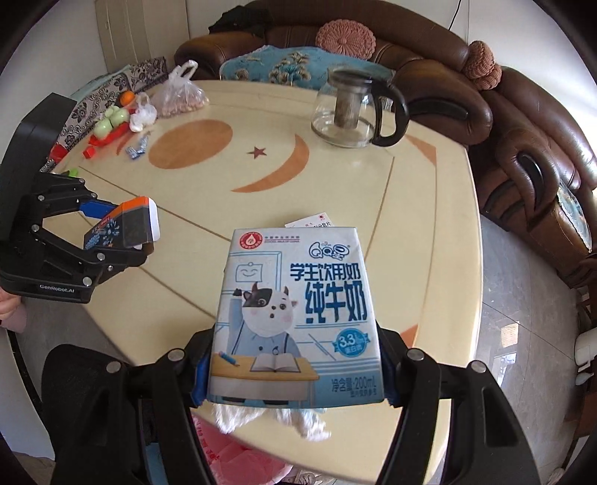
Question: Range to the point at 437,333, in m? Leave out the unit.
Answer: 0.24

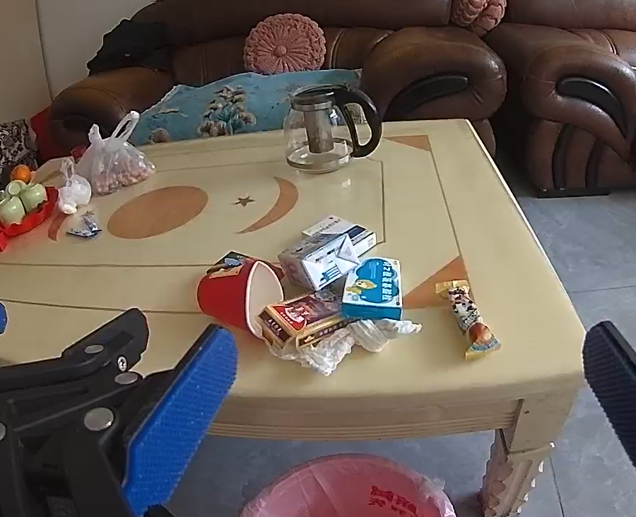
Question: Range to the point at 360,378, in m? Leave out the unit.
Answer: 0.41

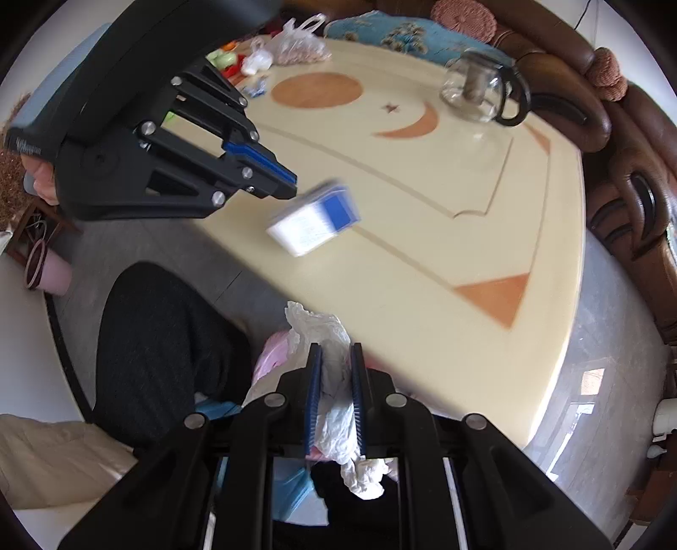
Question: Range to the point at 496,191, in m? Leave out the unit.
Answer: 0.34

